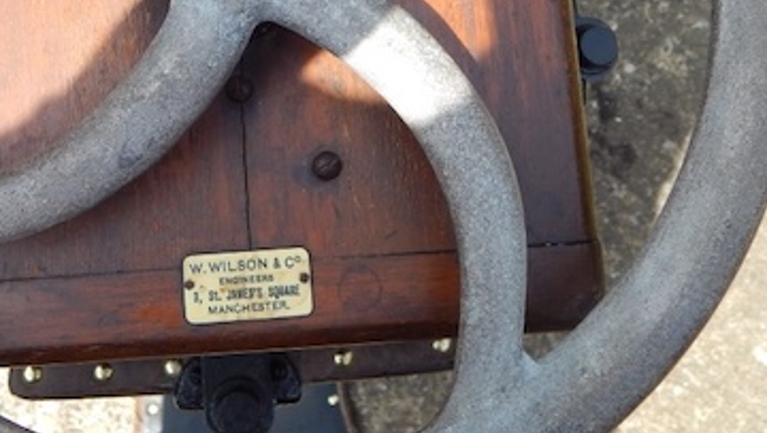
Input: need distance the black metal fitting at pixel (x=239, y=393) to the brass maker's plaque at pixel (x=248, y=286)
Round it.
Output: 8 cm.
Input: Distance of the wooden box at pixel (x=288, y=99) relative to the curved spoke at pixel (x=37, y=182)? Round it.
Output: 16 cm.
